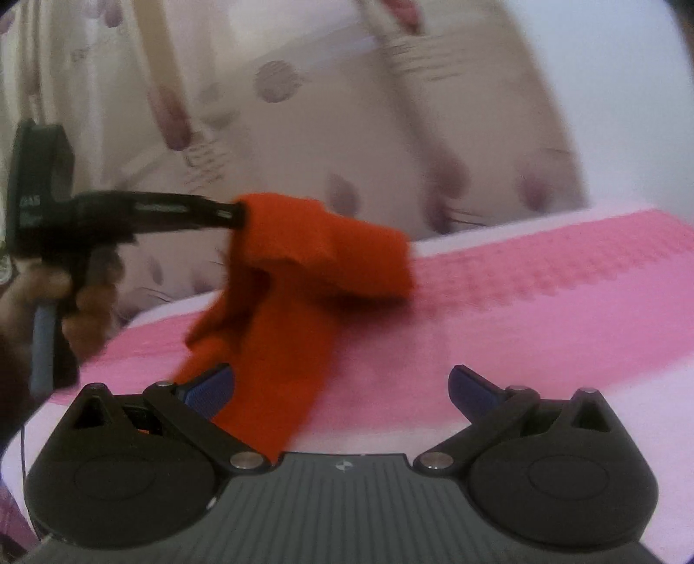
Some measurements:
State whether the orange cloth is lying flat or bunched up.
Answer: The orange cloth is bunched up and draped in folds.
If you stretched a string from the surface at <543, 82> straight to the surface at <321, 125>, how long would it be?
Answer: That's roughly 33.4 centimetres.
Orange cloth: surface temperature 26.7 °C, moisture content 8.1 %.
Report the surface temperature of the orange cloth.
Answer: The surface temperature of the orange cloth is 26.7 °C.
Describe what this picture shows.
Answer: A dark gripper faces a pink and white surface where an orange cloth is held up by a black tool in someone's hand, with a patterned curtain and a pale wall behind.
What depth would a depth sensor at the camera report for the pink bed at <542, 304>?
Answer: The pink bed at <542, 304> sits about 27.5 centimetres away.
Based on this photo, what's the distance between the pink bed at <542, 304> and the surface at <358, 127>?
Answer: I get 33.6 centimetres.
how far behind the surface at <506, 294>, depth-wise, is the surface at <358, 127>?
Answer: It's 11.2 centimetres deeper.
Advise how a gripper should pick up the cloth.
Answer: Pinch a raised fold of the cloth firmly and lift it slowly so it doesn't slip or snag.
